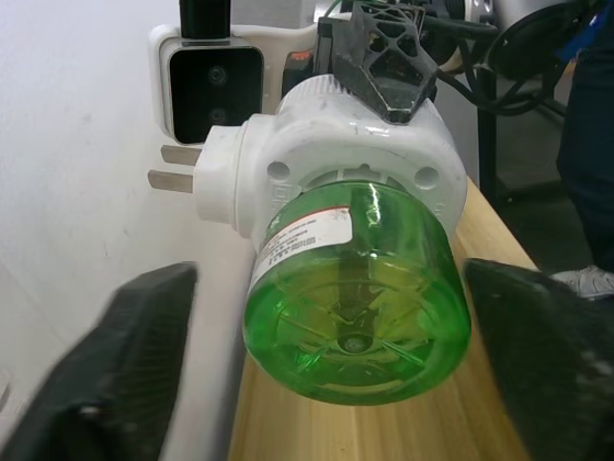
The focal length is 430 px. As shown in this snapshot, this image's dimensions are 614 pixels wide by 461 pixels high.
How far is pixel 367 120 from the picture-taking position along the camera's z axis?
0.356ft

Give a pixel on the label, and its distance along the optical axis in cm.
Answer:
[300, 236], 9.2 cm

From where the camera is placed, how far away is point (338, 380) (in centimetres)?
10.1

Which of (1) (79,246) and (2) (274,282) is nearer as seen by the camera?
(2) (274,282)

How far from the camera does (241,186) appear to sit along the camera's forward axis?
0.392 feet

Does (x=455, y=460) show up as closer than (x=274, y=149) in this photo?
No

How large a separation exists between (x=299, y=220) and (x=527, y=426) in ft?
0.195

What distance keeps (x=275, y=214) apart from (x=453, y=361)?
0.183 ft

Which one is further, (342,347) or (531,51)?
(531,51)

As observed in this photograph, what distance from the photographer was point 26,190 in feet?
0.795

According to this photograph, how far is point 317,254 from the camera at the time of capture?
3.35 inches

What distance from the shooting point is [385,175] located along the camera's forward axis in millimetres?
110

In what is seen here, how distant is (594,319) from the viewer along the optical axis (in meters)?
0.069

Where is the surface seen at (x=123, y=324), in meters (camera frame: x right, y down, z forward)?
(-0.030, 0.015, 0.068)

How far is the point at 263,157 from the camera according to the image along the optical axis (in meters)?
0.113

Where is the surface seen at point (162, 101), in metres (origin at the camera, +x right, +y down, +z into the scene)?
(-0.061, -0.054, 0.181)

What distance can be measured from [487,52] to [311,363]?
26.4cm

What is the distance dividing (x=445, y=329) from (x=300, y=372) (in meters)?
0.034
